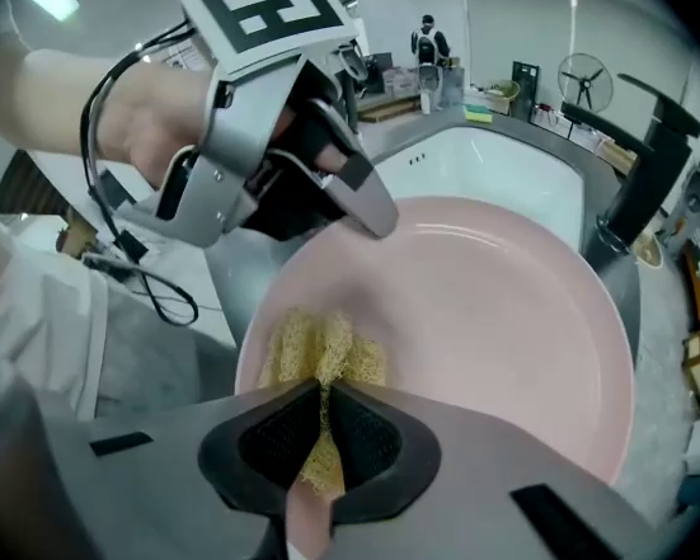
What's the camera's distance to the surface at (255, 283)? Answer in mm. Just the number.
188

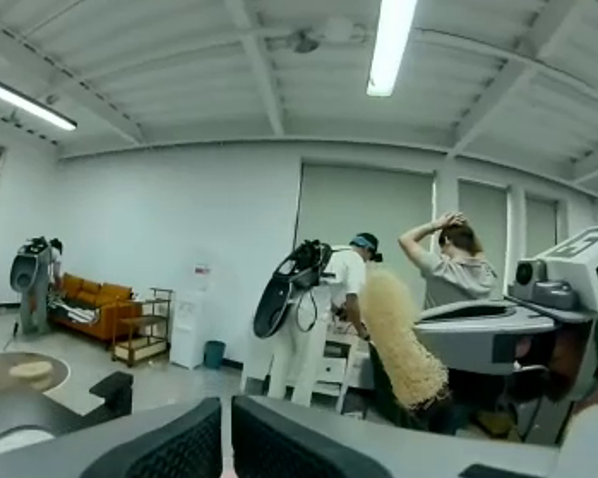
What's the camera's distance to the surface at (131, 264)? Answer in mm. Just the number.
2823

